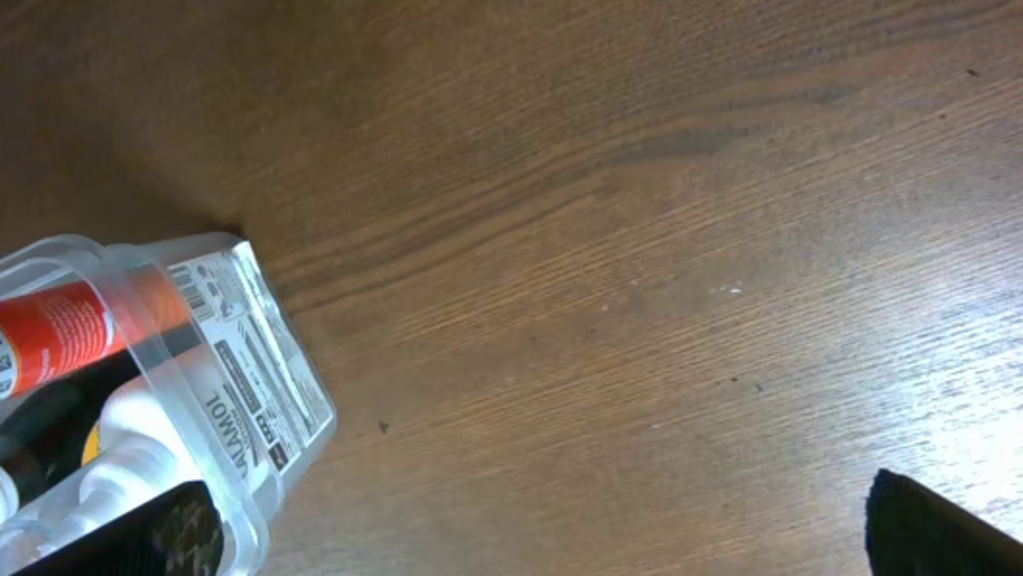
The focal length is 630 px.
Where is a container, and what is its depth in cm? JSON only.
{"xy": [200, 267], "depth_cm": 25.1}
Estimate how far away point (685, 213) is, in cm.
26.5
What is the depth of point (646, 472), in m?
0.295
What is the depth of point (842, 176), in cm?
25.3
